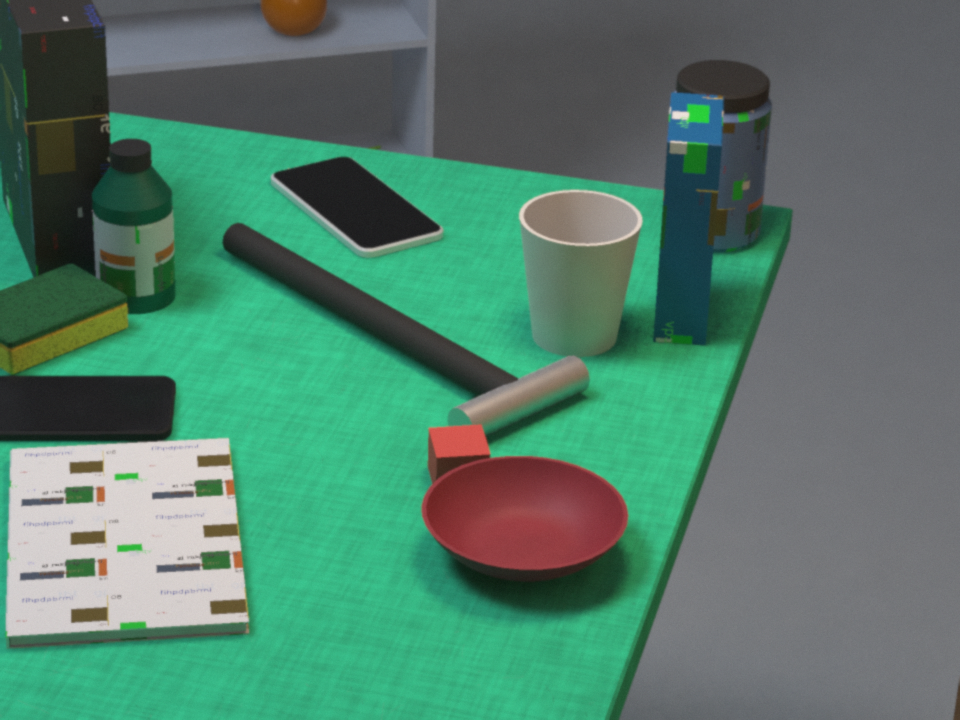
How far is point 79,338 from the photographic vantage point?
184.2cm

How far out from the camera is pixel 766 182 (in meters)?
3.821

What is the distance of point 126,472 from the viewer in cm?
169.0

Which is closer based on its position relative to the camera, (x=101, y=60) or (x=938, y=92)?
(x=101, y=60)

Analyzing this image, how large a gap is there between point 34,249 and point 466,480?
1.414ft

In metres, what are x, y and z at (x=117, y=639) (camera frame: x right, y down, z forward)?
(-0.217, 0.167, 1.545)

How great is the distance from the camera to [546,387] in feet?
5.827

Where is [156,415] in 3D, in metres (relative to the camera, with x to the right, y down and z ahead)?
(-0.220, 0.038, 1.755)

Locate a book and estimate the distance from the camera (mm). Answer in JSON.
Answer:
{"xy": [123, 544], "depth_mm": 1618}

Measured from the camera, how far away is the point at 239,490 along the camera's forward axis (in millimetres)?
1692

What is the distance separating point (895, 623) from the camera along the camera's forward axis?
112.63 inches

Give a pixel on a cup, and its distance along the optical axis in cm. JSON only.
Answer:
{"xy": [578, 268], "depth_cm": 180.9}

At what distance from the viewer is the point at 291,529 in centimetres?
165.4

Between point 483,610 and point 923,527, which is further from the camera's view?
point 923,527

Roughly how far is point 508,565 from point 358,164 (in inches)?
24.17

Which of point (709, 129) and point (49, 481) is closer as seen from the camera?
point (49, 481)

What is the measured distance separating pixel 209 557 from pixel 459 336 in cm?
34.1

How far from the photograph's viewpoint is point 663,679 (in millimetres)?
2760

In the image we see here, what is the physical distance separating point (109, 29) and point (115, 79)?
869 millimetres
